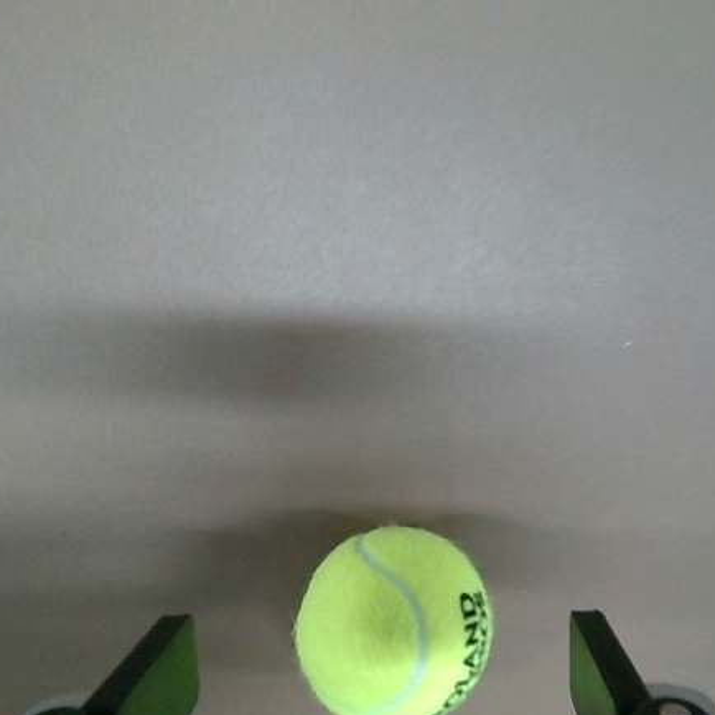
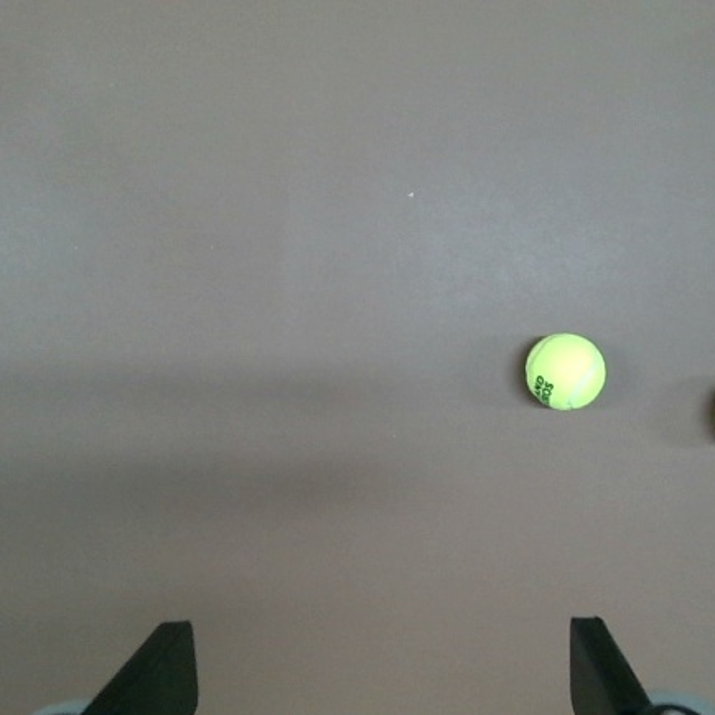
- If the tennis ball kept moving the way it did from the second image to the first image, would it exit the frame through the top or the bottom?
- The bottom.
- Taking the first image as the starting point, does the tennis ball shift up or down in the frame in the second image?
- Up.
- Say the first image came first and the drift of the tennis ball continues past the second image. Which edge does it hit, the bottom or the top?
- The top.
